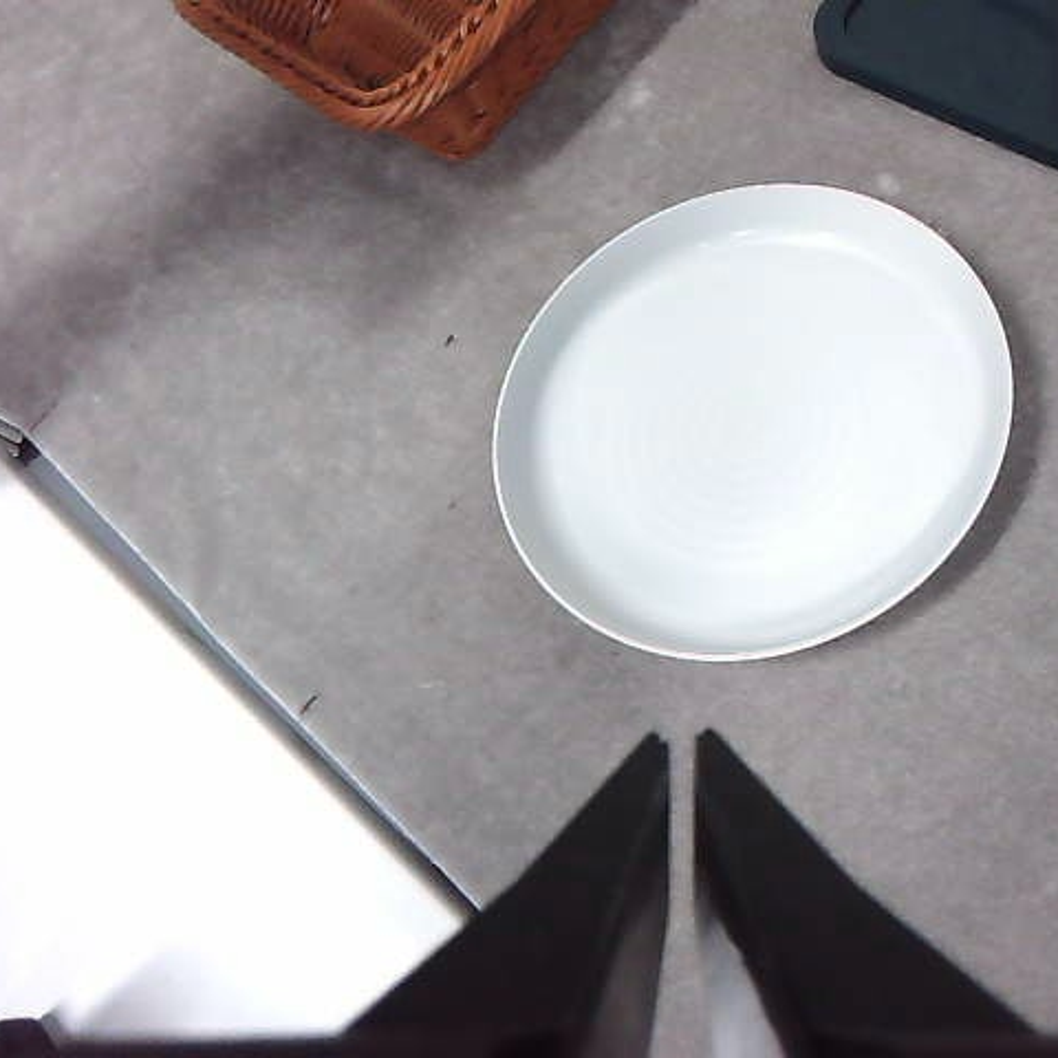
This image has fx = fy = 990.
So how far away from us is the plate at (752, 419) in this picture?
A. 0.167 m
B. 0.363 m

B. 0.363 m

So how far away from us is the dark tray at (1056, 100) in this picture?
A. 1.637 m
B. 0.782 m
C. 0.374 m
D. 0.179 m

C. 0.374 m

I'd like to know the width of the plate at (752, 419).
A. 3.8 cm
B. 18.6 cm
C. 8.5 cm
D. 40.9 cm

B. 18.6 cm

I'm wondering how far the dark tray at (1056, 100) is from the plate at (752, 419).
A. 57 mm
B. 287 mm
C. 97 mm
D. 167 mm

D. 167 mm

